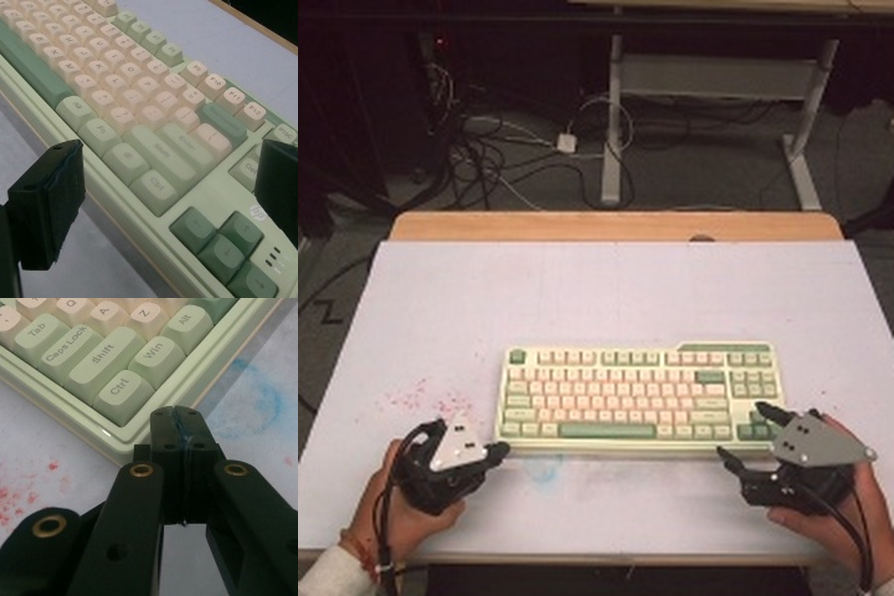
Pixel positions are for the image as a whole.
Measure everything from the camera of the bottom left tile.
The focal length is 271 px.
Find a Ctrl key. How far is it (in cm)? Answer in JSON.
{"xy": [121, 391], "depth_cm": 11.2}
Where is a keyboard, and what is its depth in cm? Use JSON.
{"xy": [101, 366], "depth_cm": 11.8}
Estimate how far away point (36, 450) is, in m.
0.140
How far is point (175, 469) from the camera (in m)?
0.084
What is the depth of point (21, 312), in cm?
13.8
